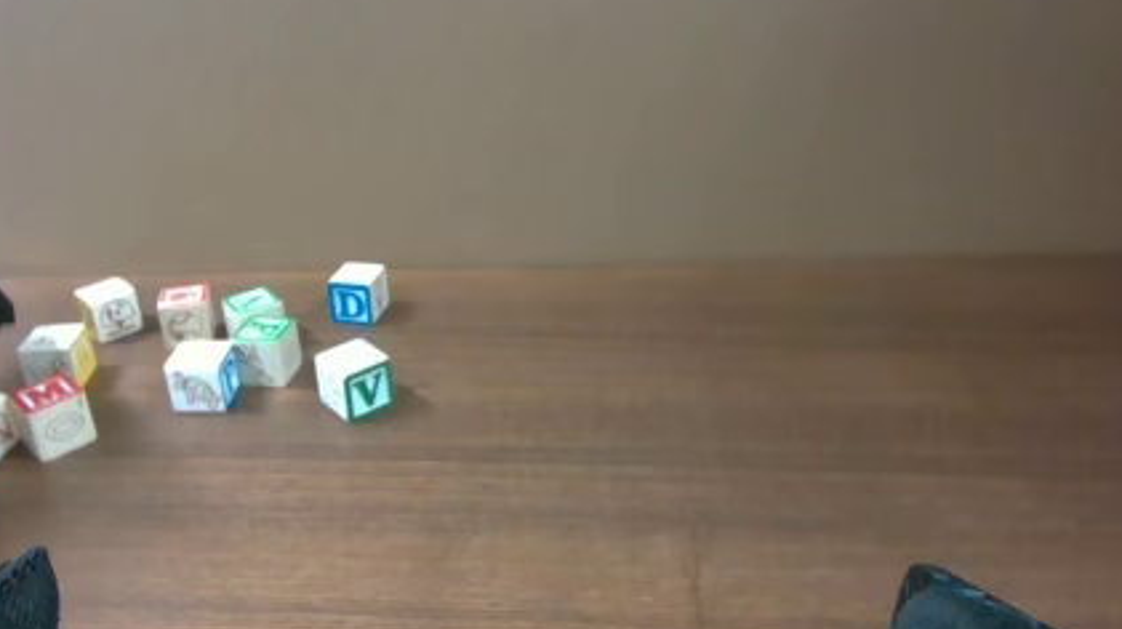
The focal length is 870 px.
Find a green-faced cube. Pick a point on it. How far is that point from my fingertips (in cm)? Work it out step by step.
Where the fingertips would meet: pixel (472, 605), depth ≈ 9.5 cm
Green-faced cube: pixel (355, 371), depth ≈ 45.2 cm
Ahead = object depth − fingertip depth = 45.2 − 9.5 = 35.7 cm
Right of the fingertips ≈ -6.1 cm
Down from the fingertips ≈ 0.9 cm
Total distance = √(ahead² + right² + down²) = √(35.7² + (-6.1)² + 0.9²) = 36.2 cm
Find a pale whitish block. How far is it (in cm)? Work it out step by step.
Location: (265, 339)
Opposite edges: (266, 318), (266, 385)
Span in pixels = 385 − 318 = 67 px
True span ≈ 3.8 cm
Depth = focal length × true span ÷ span in pixels = 870 × 3.8 ÷ 67 = 49.3 cm
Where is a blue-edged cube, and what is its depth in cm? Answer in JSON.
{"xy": [361, 278], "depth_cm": 54.9}
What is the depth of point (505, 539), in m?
0.37
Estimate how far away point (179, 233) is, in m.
0.64
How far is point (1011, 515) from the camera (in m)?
0.37
